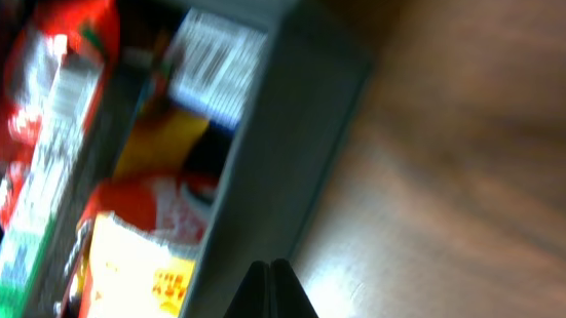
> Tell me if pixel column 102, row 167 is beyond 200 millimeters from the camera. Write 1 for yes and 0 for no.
0
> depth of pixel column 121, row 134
Roughly 12.8 centimeters.
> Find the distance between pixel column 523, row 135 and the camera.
Roughly 11.7 centimeters.
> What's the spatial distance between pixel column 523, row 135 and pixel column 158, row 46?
Roughly 14.1 centimeters.
